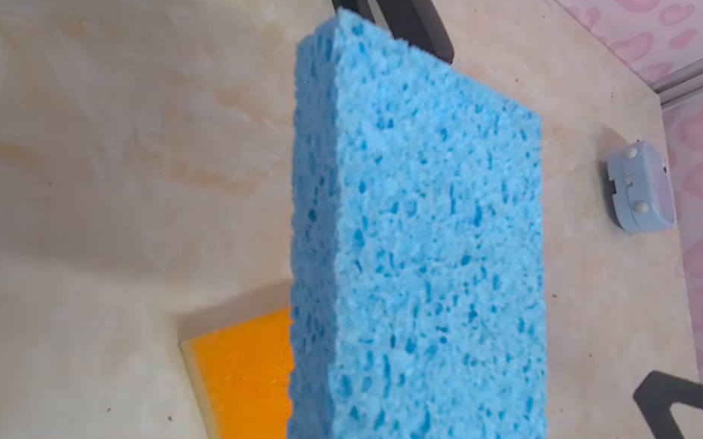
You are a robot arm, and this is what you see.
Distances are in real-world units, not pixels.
I'd like to know the distance between the point at 632,129 and the point at 301,294.
Answer: 71.1 cm
The point at 10,188: more than 10 cm from the lens or not?
Answer: yep
Check the photo: how much farther is the point at 577,354 than the point at 38,7?
Answer: 22.0 cm
Would you say the point at 388,123 sits under 20 cm away from the camera?
Answer: yep
What's the camera's distance to the point at 285,39?
Answer: 35.1 cm
